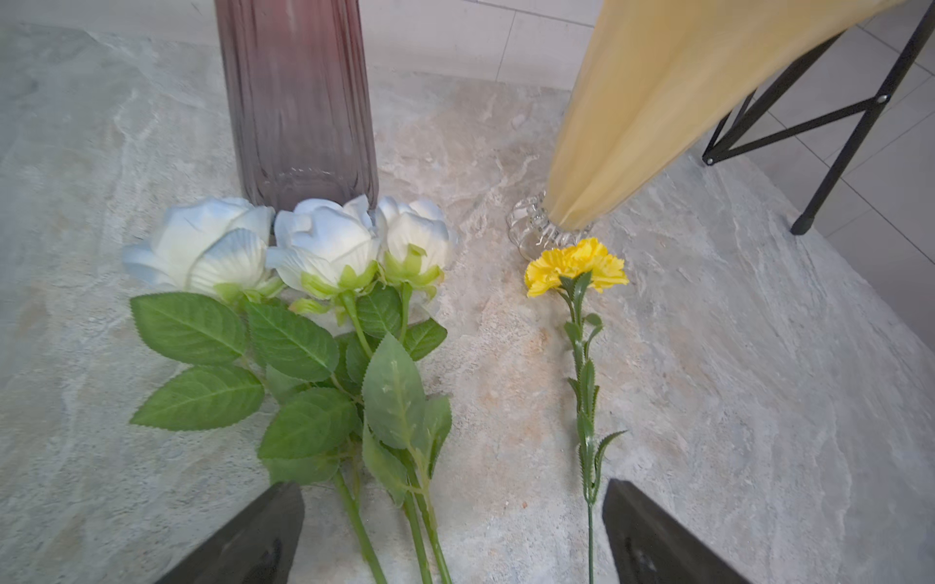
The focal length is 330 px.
- the purple vase @ [290, 43] vert. offset from the tool axis, wrist cam: up by 4.9 inches
- the bloom @ [566, 262] sideways distance from gripper: right by 3.3 inches
- fingertip-to-purple vase @ [290, 43] lateral offset: left by 3.3 inches
